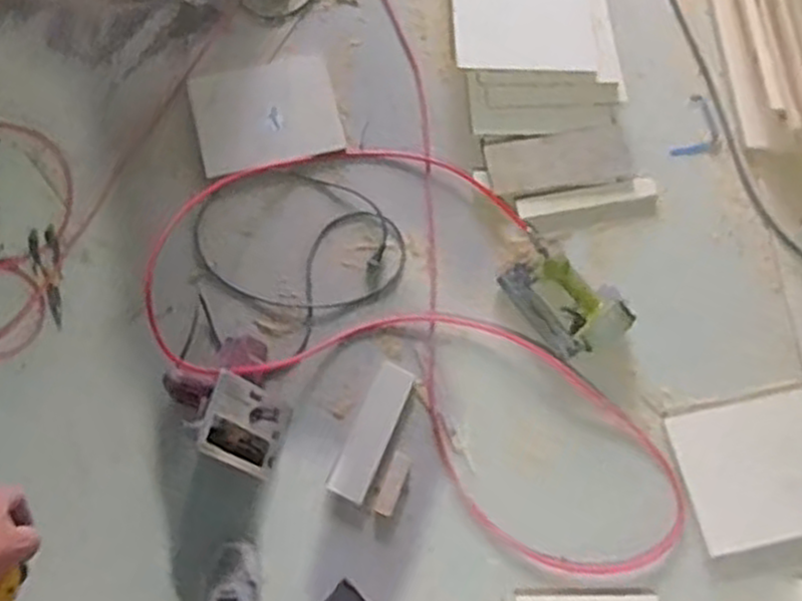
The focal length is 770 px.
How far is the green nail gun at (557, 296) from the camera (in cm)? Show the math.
Edges: (526, 253), (606, 347)
True size ≈ 24.3 cm
Size in the image = sqrt((606 - 526)^2 + (347 - 253)^2) = 123 px
Distance = focal length * true size / size in the image = 770 * 24.3 / 123 = 152.1 cm
